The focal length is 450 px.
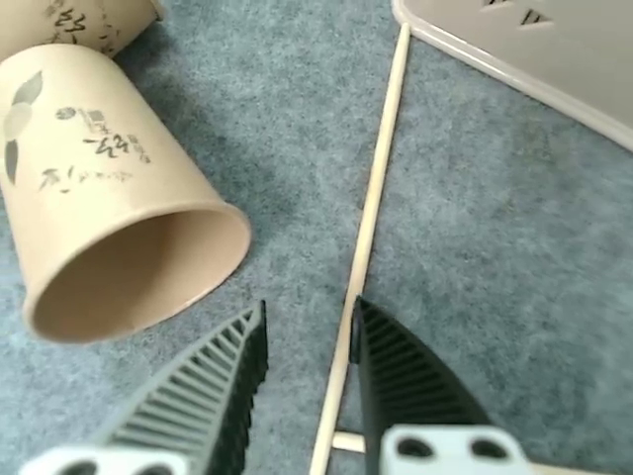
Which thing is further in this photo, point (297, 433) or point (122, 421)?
point (297, 433)

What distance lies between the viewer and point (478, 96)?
160 millimetres

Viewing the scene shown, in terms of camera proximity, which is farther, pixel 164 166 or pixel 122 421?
pixel 164 166

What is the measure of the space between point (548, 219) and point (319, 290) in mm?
81

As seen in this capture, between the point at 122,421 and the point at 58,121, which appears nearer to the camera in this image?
the point at 122,421

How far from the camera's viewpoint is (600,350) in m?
0.148

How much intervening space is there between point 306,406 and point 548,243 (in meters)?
0.098

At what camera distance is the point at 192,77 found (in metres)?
0.173

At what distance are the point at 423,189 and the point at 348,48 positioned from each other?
0.201 feet

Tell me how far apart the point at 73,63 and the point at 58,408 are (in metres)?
0.114

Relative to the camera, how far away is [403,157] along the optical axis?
6.27 inches

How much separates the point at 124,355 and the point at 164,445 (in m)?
0.087

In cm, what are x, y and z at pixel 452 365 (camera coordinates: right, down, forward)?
(4.8, 4.4, 14.9)

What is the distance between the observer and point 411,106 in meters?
0.161

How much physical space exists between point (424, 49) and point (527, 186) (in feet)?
0.199

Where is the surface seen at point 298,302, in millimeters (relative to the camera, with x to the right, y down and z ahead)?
(-3, 24, 155)

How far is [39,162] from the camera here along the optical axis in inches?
4.58

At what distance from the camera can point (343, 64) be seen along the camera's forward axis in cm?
16.9

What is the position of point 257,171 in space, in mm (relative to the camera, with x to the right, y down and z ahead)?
(-18, -22, 162)

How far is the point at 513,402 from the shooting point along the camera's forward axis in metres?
0.147

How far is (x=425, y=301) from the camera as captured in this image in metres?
0.152
